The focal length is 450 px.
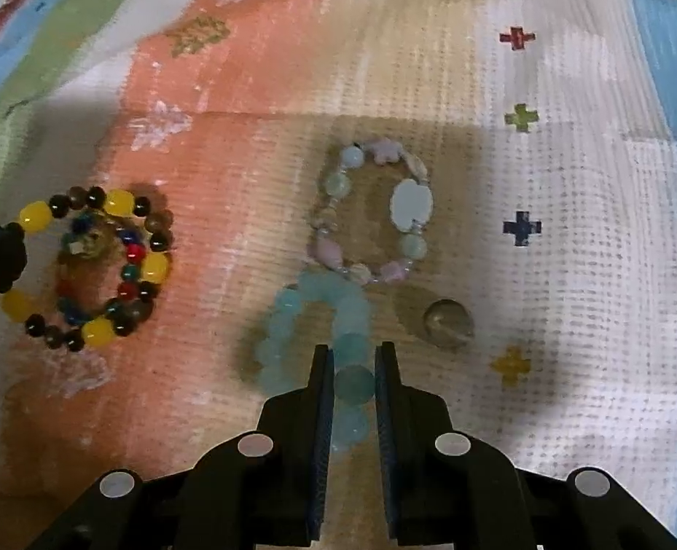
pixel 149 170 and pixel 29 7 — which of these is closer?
pixel 149 170

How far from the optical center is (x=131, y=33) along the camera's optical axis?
270 millimetres

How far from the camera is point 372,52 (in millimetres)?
220

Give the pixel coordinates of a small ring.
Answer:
[445,324]

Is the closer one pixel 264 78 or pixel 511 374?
pixel 511 374

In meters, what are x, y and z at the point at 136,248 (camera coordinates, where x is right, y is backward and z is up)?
(-0.097, -0.200, 0.012)

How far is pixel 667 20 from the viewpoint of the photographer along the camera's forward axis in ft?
0.636

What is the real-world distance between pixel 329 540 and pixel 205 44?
0.268 meters

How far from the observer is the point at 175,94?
23.6 cm

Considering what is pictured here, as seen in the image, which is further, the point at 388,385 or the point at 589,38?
the point at 589,38

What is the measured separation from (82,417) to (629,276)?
0.244 m

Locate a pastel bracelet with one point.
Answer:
[375, 214]

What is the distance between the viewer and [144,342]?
0.602 feet

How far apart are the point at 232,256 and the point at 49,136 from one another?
0.579 ft

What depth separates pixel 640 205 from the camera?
0.536 feet

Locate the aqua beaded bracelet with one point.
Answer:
(318,319)

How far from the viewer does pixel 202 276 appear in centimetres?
19.0

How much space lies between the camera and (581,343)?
0.152 m

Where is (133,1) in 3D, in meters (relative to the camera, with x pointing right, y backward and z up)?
(-0.172, -0.290, 0.221)

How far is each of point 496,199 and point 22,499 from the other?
0.891ft
